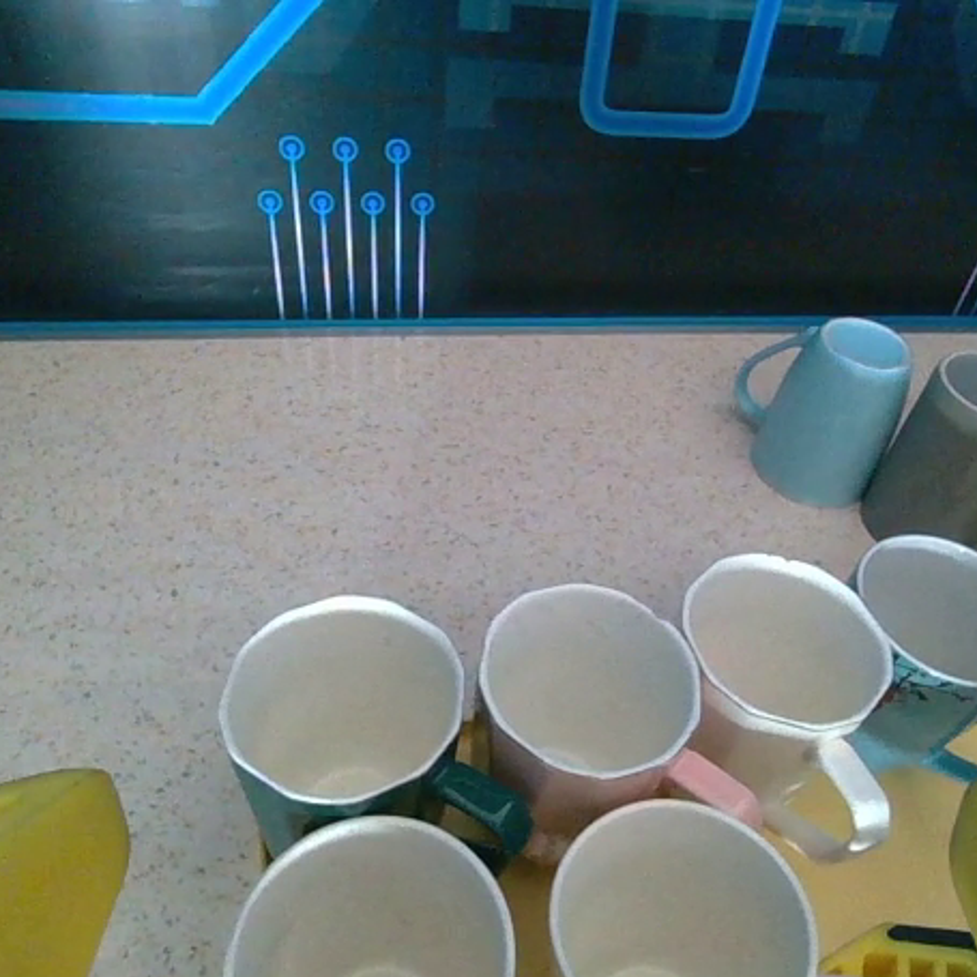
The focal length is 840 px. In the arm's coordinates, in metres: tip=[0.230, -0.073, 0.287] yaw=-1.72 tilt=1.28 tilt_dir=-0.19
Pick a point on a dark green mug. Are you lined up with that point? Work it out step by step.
Dark green mug: pixel (346, 705)
Where the gripper would land if lowered straight down: below the picture
Offset right in the picture ≈ -0.050 m
Offset up in the picture ≈ 0.144 m
Picture right, in the arm's axes = (cos(yaw), sin(yaw)) = (cos(-1.72), sin(-1.72)) = (-0.149, -0.989)
Picture up, in the arm's axes = (-sin(yaw), cos(yaw)) = (0.989, -0.149)
Move = offset right × picture right + offset up × picture up = -0.050 × (-0.149, -0.989) + 0.144 × (0.989, -0.149) = (0.150, 0.028) m
Target = tip + move = (0.230, -0.073) + (0.150, 0.028) = (0.380, -0.045) m
Distance to move = √(0.150² + 0.028²) = 0.153 m
Lined up (within 0.02 m)? 0.153 ≥ 0.02, so no
